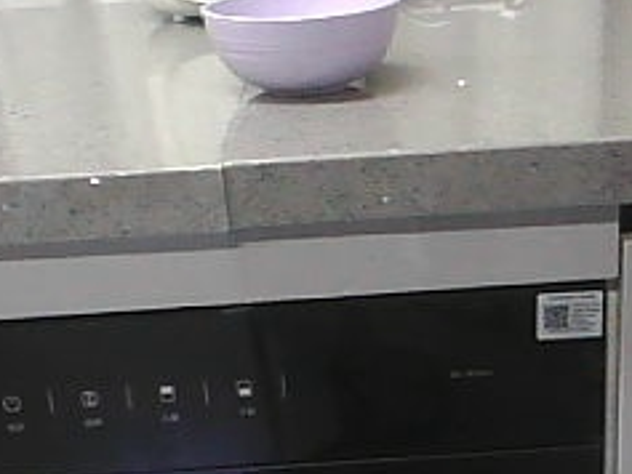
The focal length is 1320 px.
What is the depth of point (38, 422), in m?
0.817
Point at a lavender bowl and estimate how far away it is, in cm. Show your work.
Position in the image: (316, 41)
Edge pixels: (213, 47), (389, 36)
Size in pixels = sqrt((389 - 213)^2 + (47 - 36)^2) = 176 px
Real size ≈ 11.5 cm
Depth = focal length * real size / size in pixels = 1320 * 11.5 / 176 = 86.2 cm
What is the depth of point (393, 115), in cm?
82.9
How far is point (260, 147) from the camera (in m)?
0.771
